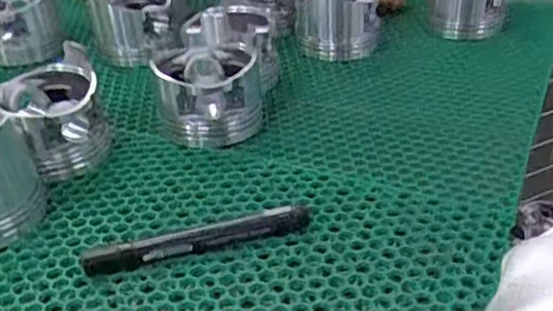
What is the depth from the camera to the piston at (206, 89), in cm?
51.4
